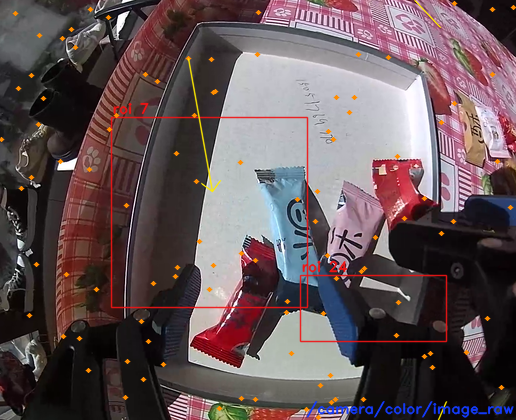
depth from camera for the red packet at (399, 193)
141 mm
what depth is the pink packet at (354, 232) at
149 mm
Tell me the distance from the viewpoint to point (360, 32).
186 mm
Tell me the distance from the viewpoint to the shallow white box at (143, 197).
138 mm
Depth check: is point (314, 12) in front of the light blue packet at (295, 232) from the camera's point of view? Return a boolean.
false
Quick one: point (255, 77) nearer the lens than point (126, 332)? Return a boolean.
false
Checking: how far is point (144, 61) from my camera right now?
144 mm
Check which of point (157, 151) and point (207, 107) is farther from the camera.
point (207, 107)
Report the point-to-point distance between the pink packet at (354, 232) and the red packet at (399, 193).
43 mm
